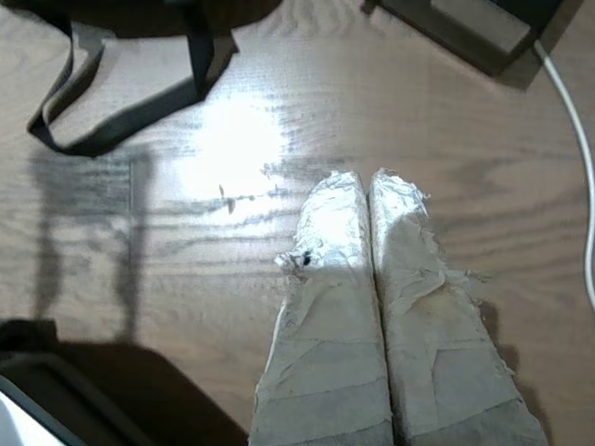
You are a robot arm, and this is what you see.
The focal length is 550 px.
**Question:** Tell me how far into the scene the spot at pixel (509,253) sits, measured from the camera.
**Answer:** 0.578 m from the camera.

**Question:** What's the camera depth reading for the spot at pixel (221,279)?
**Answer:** 0.601 m.

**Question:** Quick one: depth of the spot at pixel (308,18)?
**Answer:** The camera is 0.601 m from the spot at pixel (308,18).

